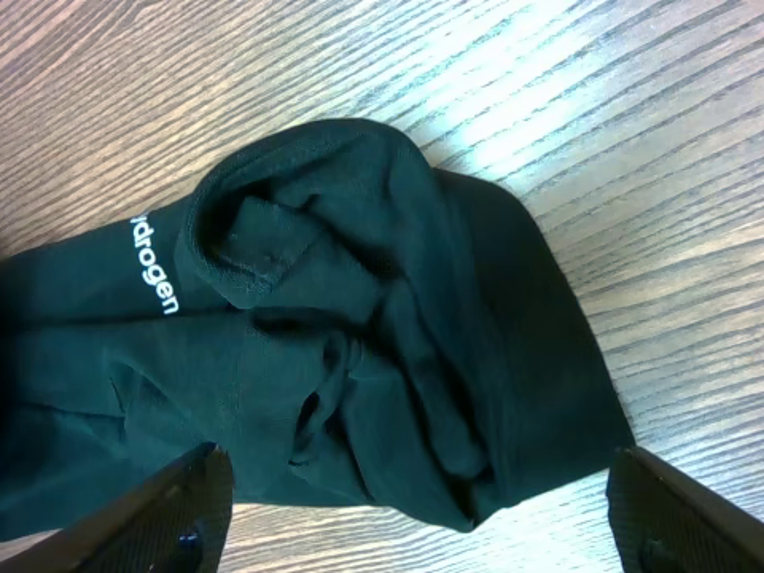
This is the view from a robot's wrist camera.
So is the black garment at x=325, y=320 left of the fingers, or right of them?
Left
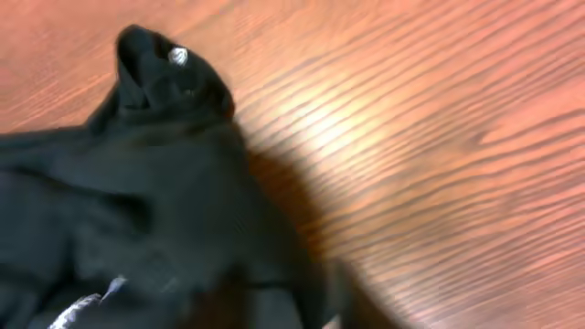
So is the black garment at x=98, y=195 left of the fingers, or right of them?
Left
